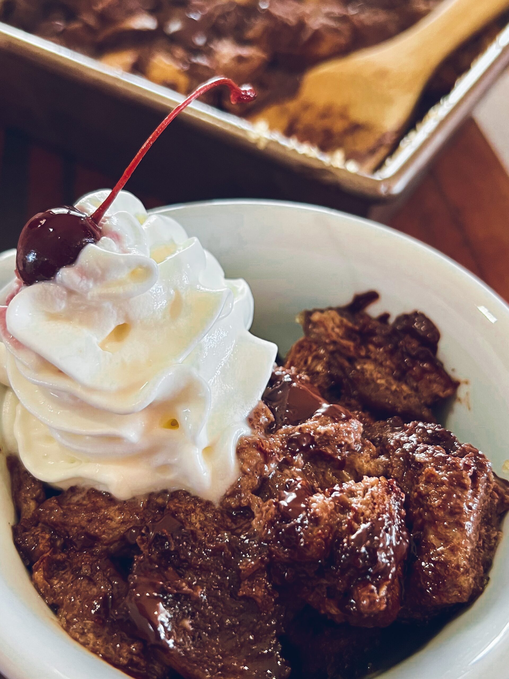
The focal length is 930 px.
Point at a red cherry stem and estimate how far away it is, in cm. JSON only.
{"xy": [201, 90], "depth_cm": 19.1}
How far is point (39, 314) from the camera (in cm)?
18.6
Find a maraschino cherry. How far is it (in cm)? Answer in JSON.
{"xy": [83, 228], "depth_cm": 18.6}
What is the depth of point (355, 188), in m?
0.260
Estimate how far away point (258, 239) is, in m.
0.241
